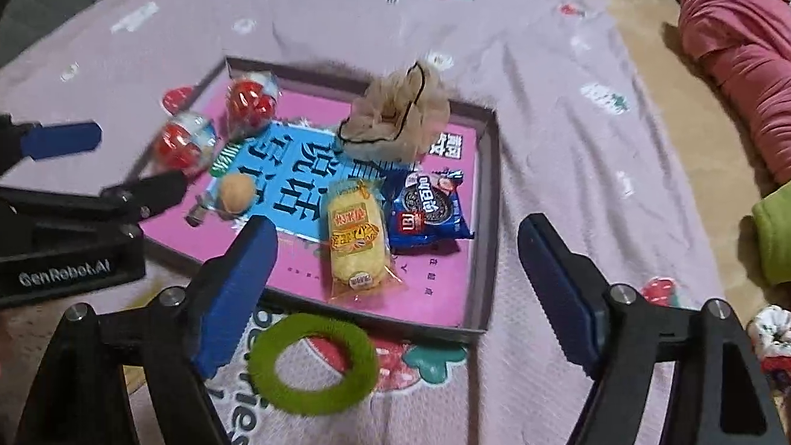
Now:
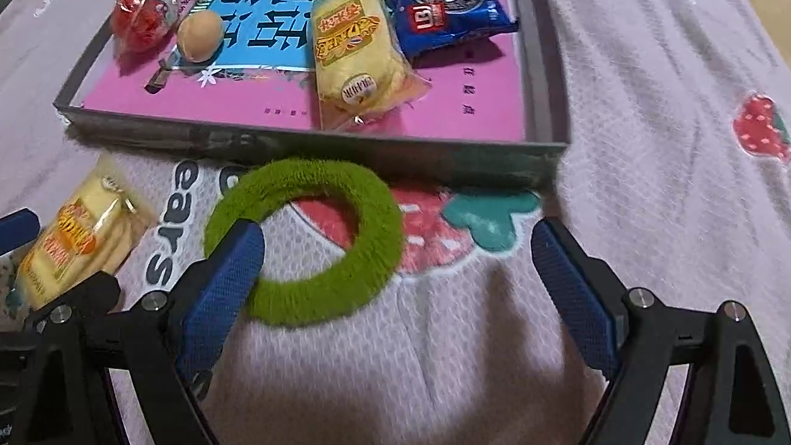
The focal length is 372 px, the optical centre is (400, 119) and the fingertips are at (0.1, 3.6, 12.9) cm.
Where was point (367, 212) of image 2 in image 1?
[357, 358]
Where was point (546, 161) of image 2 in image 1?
[473, 336]
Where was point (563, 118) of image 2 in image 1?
[488, 313]
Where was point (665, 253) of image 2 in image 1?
[545, 397]
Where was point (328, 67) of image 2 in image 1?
[340, 258]
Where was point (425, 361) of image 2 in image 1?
[385, 441]
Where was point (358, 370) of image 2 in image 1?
[344, 443]
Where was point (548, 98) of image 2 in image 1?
[483, 292]
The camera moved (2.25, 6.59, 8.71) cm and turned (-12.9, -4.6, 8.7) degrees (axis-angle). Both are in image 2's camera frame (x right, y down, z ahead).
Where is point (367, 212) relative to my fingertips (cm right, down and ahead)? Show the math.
Match in image 1: (357, 358)
Lens distortion: large, but it mostly cancels out here
With the camera's turn undone = (357, 358) rotated by (12.9, 4.6, -8.7) degrees = (417, 254)
Shift in x = 417 − 367 = 50 px
Pixels from centre = 417 − 400 = 17 px
Depth = (focal length × move right − pixels from centre × move ahead) / shift = (372 × 2.25 − 17 × 8.71) / 50 = (837 − 148.07) / 50 = 688.93 / 50 = 13.8 cm
Right of the camera = (x − centre x) × depth / focal length = (367 − 400) × 13.8 / 372 = -1.2 cm
Down from the camera = (y − centre y) × depth / focal length = (212 − 119) × 13.8 / 372 = 3.5 cm
From the fingertips = (right, down, depth) − fingertips = (-1.2, 3.5, 13.8) − (0.1, 3.6, 12.9) = (-1.3, -0.1, 0.9) cm
Is that point where the fingertips would close? maybe
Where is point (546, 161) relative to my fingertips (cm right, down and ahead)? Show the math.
Match in image 1: (473, 336)
Lens distortion: too large to triangulate
Depth ≈ 14.3 cm
Right of the camera ≈ 6.0 cm
Down from the camera ≈ 1.7 cm
From the fingertips = (right, down, depth) − fingertips = (6.0, 1.7, 14.3) − (0.1, 3.6, 12.9) = (5.9, -1.9, 1.4) cm
Is that point where the fingertips would close? no
